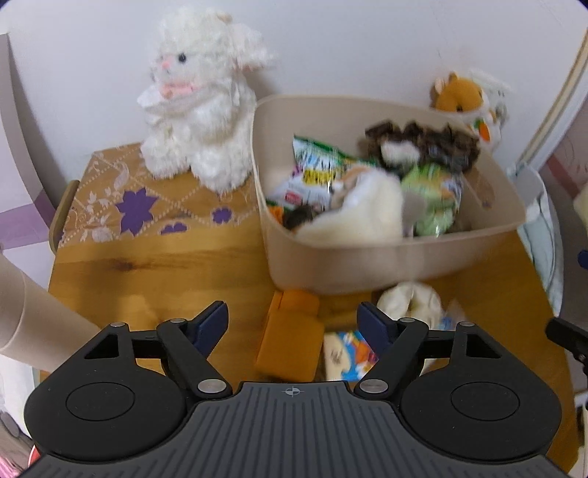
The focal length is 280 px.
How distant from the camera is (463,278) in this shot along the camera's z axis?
31.4cm

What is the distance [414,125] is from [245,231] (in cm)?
23.3

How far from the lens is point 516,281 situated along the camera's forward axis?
1.054ft

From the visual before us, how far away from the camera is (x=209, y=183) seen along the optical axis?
1.069ft

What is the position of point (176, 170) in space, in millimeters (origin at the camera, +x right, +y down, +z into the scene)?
(-159, -101, 349)

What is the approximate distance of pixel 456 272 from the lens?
0.32m

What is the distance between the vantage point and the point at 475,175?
0.31 m

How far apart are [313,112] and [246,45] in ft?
0.38

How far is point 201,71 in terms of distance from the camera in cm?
24.3

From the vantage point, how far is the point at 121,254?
0.961 ft

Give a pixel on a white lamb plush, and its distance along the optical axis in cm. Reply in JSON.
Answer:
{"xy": [205, 110], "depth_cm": 26.6}

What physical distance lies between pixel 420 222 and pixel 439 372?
26.5 centimetres

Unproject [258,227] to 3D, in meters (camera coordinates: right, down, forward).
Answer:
(-0.039, -0.019, 0.329)

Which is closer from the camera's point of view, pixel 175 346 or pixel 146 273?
pixel 175 346

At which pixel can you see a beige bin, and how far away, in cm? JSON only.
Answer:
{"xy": [386, 257], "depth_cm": 20.3}

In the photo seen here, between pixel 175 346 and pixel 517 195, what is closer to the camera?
pixel 175 346

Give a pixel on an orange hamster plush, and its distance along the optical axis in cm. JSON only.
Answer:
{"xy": [459, 92], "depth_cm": 35.2}

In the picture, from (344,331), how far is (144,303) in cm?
21.4

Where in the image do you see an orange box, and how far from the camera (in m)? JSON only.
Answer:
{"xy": [290, 339], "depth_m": 0.222}

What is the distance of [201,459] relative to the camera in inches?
1.53

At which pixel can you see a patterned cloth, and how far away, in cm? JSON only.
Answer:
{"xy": [147, 198], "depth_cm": 34.2}

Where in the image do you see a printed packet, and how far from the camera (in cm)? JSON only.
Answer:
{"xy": [349, 353], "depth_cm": 23.5}

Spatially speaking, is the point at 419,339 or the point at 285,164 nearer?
the point at 419,339
